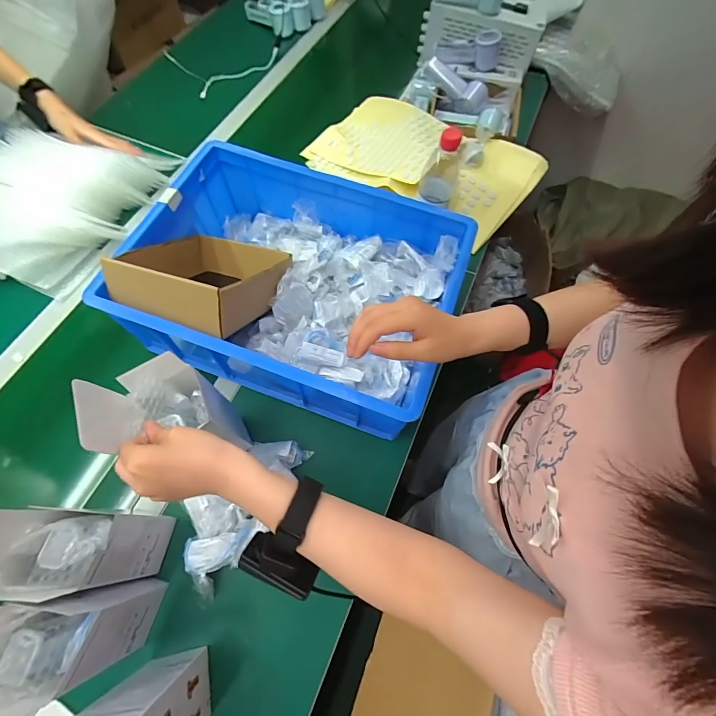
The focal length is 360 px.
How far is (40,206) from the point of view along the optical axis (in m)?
0.602

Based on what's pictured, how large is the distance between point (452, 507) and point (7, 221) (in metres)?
0.834

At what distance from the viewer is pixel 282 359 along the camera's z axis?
557 millimetres

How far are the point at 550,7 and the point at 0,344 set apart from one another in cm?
167.0

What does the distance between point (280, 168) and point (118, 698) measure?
0.693m

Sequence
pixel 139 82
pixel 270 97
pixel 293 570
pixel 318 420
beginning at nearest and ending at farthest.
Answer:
pixel 293 570 < pixel 318 420 < pixel 139 82 < pixel 270 97

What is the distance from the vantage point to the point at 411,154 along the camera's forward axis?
671 millimetres

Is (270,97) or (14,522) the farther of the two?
(270,97)

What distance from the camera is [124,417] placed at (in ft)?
1.133

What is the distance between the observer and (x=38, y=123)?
0.734 metres

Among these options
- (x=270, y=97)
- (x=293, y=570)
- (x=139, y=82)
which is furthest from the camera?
(x=270, y=97)

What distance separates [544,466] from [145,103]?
124.4 cm

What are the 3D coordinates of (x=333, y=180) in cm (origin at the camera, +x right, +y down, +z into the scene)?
(-4.0, -28.5, 57.5)

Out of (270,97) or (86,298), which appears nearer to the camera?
(86,298)

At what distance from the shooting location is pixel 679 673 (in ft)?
0.380

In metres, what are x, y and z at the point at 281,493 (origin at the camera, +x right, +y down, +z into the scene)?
(-0.068, 0.120, 0.318)

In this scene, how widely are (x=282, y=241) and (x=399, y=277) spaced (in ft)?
0.730

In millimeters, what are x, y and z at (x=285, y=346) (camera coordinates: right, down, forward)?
(-114, -18, 560)

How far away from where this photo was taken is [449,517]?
50.5 cm

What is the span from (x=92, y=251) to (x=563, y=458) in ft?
2.742

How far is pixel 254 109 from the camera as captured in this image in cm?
103.2

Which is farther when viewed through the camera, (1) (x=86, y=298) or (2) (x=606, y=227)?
(2) (x=606, y=227)

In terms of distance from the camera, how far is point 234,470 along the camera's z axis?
317 millimetres
